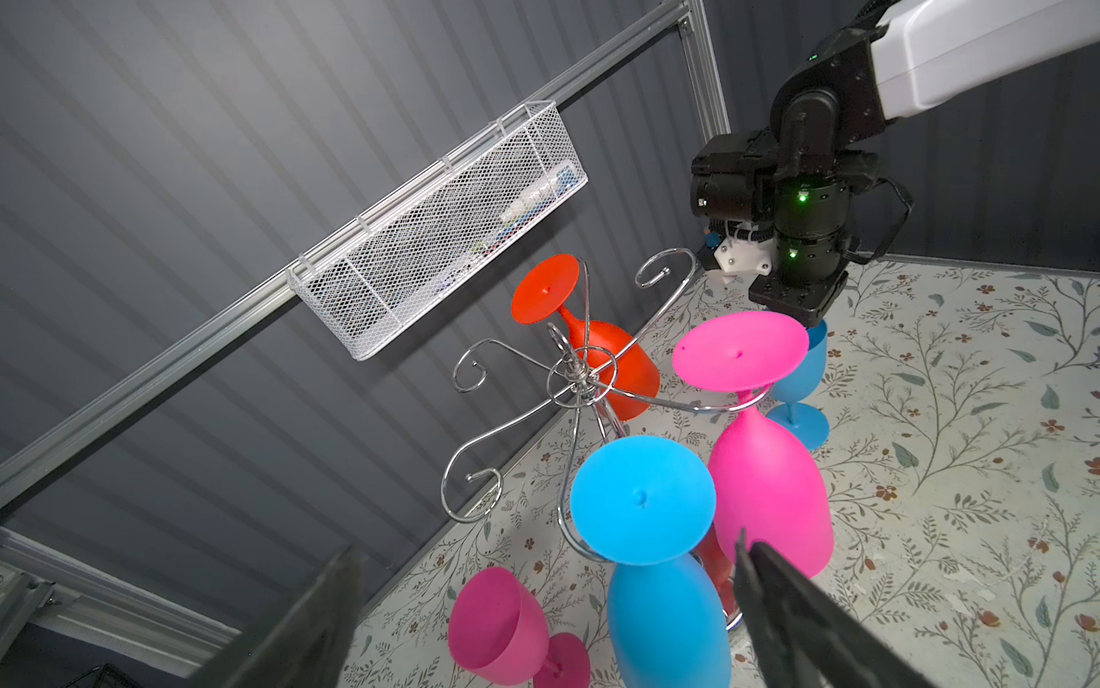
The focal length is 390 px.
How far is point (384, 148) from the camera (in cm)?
52.4
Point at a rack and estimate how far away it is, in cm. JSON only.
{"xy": [513, 175], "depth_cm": 51.7}
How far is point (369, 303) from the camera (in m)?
0.448
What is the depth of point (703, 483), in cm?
20.0
